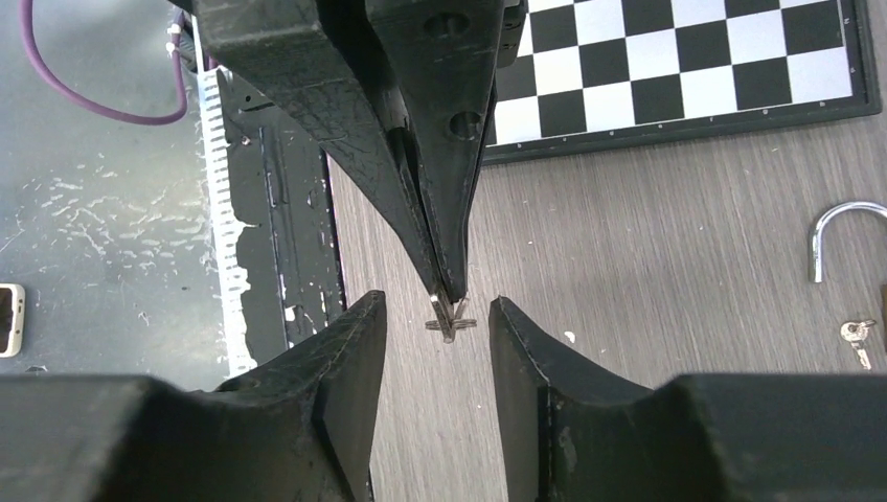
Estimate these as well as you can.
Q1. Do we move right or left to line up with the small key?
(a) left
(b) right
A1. (b) right

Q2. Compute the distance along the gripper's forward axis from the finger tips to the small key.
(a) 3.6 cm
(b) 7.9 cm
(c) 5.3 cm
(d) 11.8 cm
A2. (b) 7.9 cm

